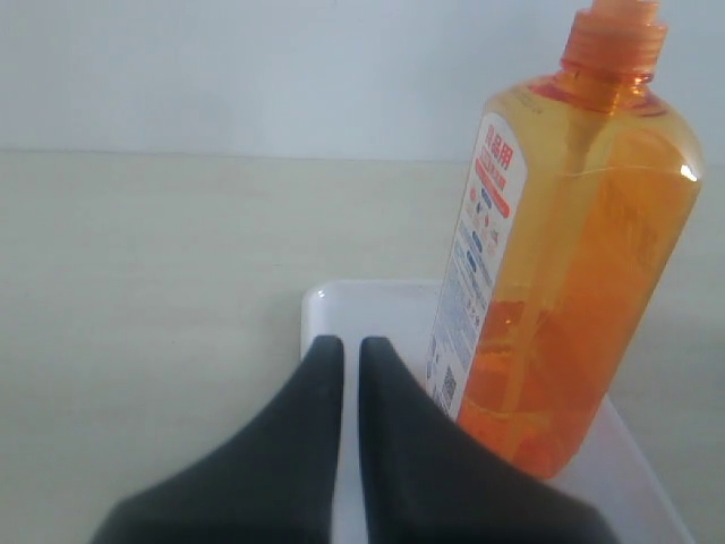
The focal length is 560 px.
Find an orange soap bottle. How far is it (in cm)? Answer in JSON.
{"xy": [577, 285], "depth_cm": 24.6}
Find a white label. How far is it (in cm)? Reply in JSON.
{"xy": [476, 249], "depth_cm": 27.5}
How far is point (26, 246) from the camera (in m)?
0.485
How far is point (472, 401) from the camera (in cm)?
29.2
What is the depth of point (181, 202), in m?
0.566
